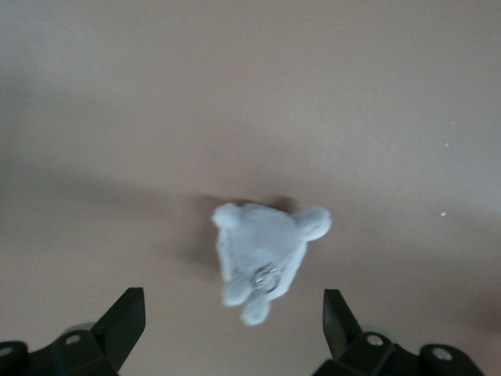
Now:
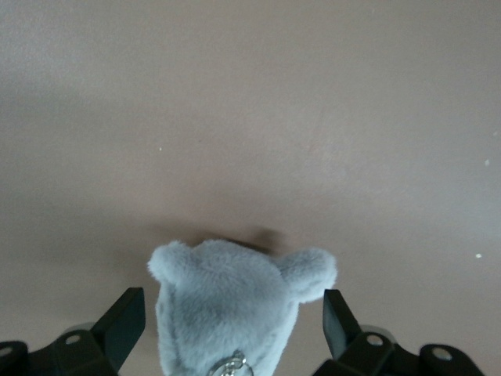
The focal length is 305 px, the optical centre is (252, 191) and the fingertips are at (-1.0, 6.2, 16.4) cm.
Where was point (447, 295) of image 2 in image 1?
[419, 244]
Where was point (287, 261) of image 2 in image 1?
[298, 214]
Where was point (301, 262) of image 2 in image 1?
[307, 215]
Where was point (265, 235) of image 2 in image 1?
[283, 200]
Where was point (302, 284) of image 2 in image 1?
[307, 228]
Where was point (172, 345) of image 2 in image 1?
[230, 261]
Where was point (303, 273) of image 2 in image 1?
[308, 221]
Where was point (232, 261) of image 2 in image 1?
[263, 214]
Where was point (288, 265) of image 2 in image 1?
[299, 217]
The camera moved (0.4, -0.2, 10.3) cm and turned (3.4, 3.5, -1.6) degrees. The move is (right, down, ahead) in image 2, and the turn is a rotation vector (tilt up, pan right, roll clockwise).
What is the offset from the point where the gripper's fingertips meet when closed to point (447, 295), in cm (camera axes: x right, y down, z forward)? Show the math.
In image 1: (419, 244)
Lens distortion: small
Without the rotation = (419, 244) rotated by (-3.4, -3.5, 1.6) degrees = (396, 265)
Disparity in x = 396 - 447 = -51 px
Pixels from centre = 396 - 252 = 144 px
Depth = (focal length · move right - pixels from centre · move ahead) / disparity = (305 · 0.4 - 144 · 10.3) / (-51) = (122 - 1483.2) / (-51) = -1361.2 / (-51) = 26.7 cm
Right of the camera ≈ 17.3 cm
Down from the camera ≈ 9.3 cm
Offset = (right, down, depth) - fingertips = (17.3, 9.3, 26.7) - (-1.0, 6.2, 16.4) = (18.3, 3.1, 10.3) cm
Between the fingers? no
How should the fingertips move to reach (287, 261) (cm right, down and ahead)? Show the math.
In image 1: (298, 214)
Lens distortion: small
Without the rotation = (298, 214) rotated by (-3.4, -3.5, 1.6) degrees = (278, 233)
Disparity in y = 233 - 261 = -28 px
Pixels from centre = 233 - 191 = 42 px
Depth = (focal length · move down - pixels from centre · move ahead) / disparity = (305 · (-0.2) - 42 · 10.3) / (-28) = (-61 - 432.6) / (-28) = -493.6 / (-28) = 17.6 cm
Right of the camera = (x - centre x) · depth / focal length = (287 - 252) · 17.6 / 305 = 2.0 cm
Down from the camera = (y - centre y) · depth / focal length = (261 - 191) · 17.6 / 305 = 4.0 cm
Offset = (right, down, depth) - fingertips = (2.0, 4.0, 17.6) - (-1.0, 6.2, 16.4) = (3.0, -2.2, 1.2) cm
Between the fingers? no
